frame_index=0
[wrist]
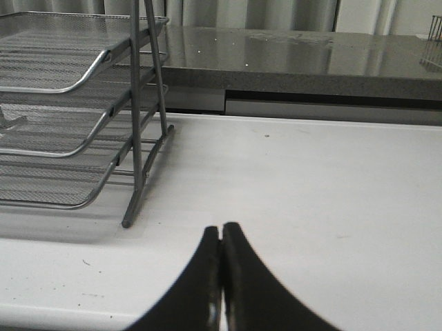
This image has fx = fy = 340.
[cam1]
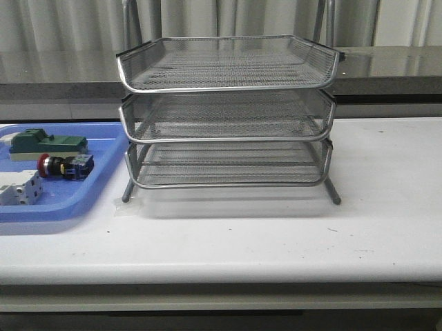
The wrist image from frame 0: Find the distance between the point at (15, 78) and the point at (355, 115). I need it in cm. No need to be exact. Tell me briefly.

Straight-line distance, the point at (15, 78) to the point at (355, 115): 58cm.

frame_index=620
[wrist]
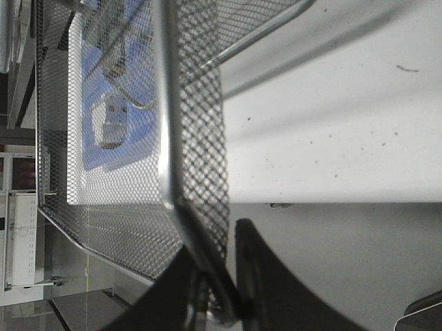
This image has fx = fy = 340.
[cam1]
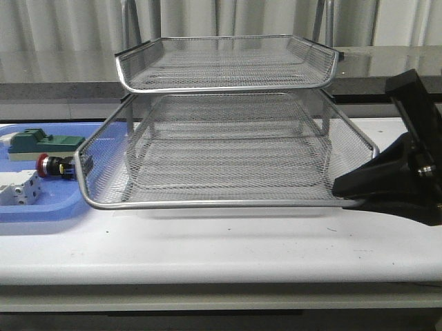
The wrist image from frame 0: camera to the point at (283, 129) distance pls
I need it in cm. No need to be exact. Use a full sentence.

Seen from the camera, the point at (283, 129) lies at a depth of 63cm.

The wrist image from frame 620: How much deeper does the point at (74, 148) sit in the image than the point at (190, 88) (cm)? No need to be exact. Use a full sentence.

The additional distance from the camera to the point at (74, 148), beyond the point at (190, 88), is 22cm.

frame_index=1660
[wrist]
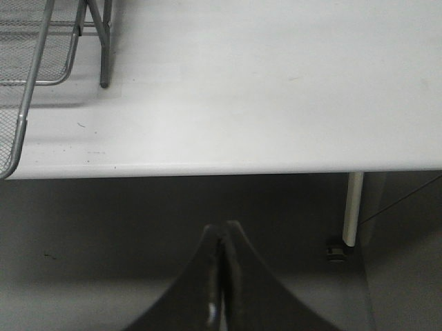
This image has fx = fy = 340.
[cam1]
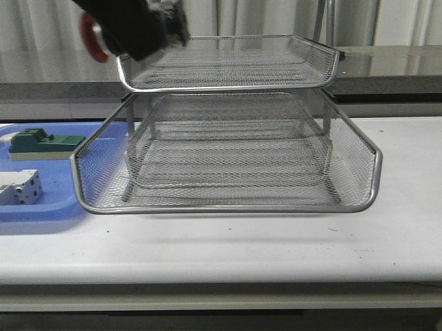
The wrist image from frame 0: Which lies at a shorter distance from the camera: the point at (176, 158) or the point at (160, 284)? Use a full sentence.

Comparing the point at (176, 158) and the point at (160, 284), the smaller distance from the camera belongs to the point at (160, 284).

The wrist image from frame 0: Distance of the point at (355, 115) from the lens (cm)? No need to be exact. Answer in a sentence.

The camera's distance to the point at (355, 115) comes out to 67cm.

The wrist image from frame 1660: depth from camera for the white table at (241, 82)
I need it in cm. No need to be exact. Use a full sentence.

The camera is separated from the white table at (241, 82) by 44cm.

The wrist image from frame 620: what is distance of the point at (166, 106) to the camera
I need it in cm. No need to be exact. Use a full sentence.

The z-distance from the camera to the point at (166, 106) is 7cm.

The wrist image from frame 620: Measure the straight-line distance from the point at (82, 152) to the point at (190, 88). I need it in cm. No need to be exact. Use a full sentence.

distance from the point at (82, 152) to the point at (190, 88) is roughly 24cm

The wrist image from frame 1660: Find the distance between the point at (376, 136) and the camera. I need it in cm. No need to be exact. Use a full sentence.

The point at (376, 136) has a depth from the camera of 41cm.

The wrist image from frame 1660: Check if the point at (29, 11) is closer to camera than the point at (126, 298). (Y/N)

Y

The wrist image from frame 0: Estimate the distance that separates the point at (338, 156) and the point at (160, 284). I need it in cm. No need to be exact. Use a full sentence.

distance from the point at (338, 156) to the point at (160, 284) is roughly 36cm

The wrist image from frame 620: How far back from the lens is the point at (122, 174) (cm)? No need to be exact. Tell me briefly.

From the lens, the point at (122, 174) is about 27cm away.

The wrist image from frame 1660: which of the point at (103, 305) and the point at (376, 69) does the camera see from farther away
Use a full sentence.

Of the pair the point at (103, 305) and the point at (376, 69), the one farther out is the point at (103, 305).

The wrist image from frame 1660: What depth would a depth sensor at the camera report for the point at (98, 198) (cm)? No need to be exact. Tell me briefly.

The depth of the point at (98, 198) is 112cm.

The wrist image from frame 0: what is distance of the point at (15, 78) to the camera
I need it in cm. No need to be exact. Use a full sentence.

In camera coordinates, the point at (15, 78) has a depth of 34cm.

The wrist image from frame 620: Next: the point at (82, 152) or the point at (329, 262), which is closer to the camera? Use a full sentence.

Comparing the point at (82, 152) and the point at (329, 262), the smaller distance from the camera belongs to the point at (82, 152).

